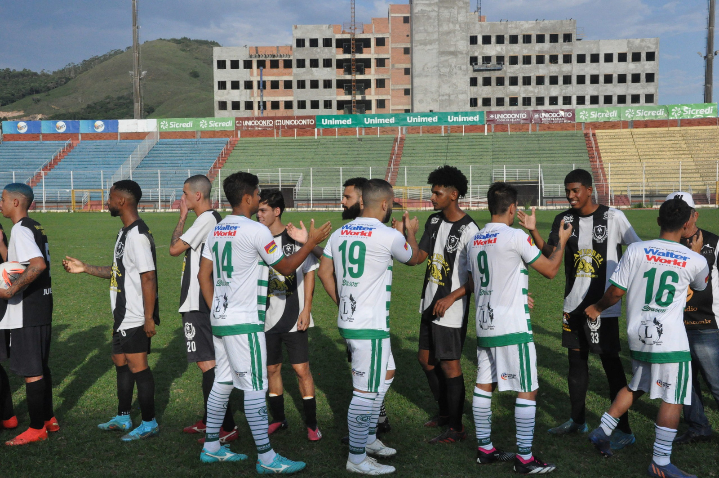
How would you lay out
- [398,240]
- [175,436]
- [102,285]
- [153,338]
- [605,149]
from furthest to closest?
[605,149], [102,285], [153,338], [175,436], [398,240]

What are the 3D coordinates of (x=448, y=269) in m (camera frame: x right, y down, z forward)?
(0.76, 0.26, 4.77)

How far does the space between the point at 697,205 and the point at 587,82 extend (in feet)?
130

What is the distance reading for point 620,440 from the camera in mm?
4598

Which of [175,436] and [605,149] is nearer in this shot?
[175,436]

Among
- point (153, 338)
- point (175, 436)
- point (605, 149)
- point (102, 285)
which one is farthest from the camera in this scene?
point (605, 149)

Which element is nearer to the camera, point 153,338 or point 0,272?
point 0,272

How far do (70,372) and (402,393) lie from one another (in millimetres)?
3960

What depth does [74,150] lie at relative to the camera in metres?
50.8

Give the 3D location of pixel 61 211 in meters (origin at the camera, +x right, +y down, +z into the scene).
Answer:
(-21.98, -2.05, 41.34)

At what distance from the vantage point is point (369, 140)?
50531 millimetres

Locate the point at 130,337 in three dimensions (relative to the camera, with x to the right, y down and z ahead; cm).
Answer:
(-197, 84, 482)

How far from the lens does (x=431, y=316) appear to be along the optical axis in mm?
4832

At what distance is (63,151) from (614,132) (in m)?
48.3

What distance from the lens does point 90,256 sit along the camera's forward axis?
1605 cm

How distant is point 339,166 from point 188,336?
41622 millimetres

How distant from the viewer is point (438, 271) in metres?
4.84

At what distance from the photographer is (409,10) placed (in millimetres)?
71312

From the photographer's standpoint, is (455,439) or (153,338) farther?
(153,338)

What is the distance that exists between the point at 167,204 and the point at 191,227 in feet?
129

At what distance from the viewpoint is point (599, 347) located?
187 inches

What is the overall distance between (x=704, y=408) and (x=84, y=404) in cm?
605

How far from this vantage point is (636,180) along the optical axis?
3984 cm
